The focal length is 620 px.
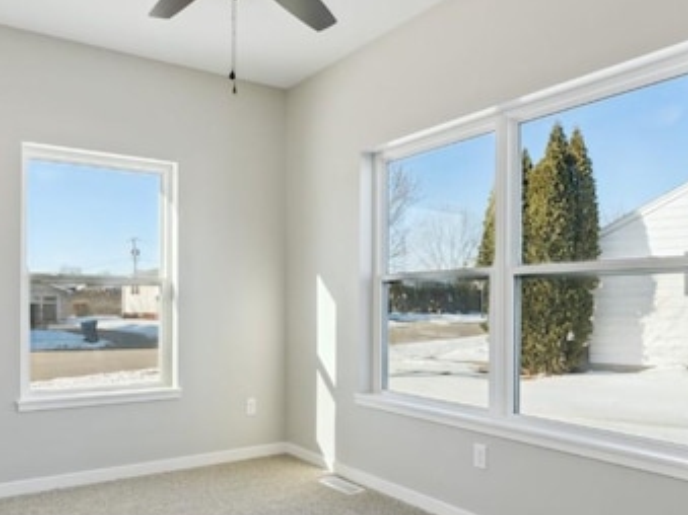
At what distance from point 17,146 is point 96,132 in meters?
0.50

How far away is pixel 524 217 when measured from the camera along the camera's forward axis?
10.8 feet

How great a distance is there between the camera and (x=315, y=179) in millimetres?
4557

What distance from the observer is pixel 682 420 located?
2.55 metres

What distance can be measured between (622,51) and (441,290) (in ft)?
5.12

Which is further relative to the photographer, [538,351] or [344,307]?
[344,307]

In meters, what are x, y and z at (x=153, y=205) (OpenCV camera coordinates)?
(-1.36, -0.36, 4.35)

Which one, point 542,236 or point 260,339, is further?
point 260,339

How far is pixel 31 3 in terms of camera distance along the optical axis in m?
3.44

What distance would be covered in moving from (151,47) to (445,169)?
2046 mm

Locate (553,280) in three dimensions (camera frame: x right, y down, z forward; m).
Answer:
(1.00, 0.12, 3.10)

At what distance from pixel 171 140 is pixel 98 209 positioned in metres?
0.70

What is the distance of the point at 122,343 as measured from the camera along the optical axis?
4150 mm

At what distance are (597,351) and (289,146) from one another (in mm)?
2835

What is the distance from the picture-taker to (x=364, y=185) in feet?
13.6

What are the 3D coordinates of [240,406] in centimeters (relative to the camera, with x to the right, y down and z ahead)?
(-78, 112, 454)

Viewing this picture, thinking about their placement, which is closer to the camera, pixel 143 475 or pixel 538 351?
pixel 538 351

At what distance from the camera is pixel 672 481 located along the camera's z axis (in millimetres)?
2426

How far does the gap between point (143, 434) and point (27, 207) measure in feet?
5.44

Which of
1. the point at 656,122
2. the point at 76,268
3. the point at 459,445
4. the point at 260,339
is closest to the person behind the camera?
the point at 656,122

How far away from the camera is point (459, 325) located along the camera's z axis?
3.60 meters

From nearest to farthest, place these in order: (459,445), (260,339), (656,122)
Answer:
(656,122) → (459,445) → (260,339)

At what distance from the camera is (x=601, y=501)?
2.66 m
